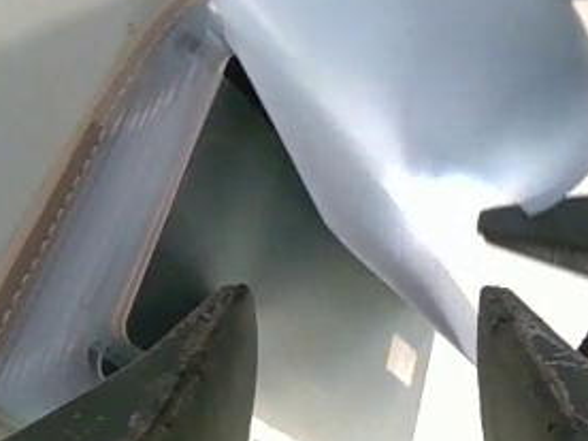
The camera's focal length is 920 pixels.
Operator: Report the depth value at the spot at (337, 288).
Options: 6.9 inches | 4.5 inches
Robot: 6.9 inches
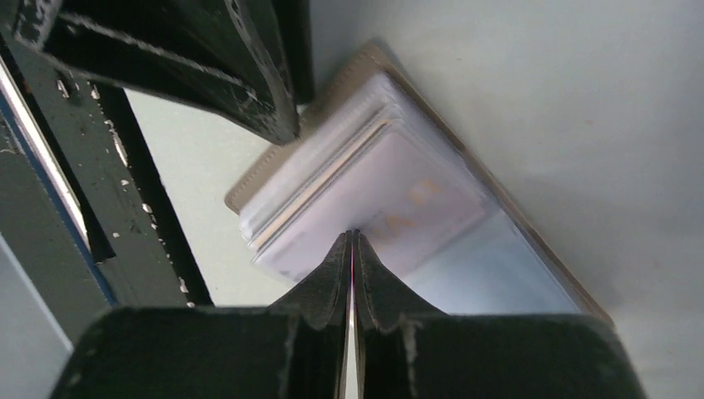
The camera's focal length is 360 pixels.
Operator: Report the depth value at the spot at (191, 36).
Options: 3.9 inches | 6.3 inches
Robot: 3.9 inches
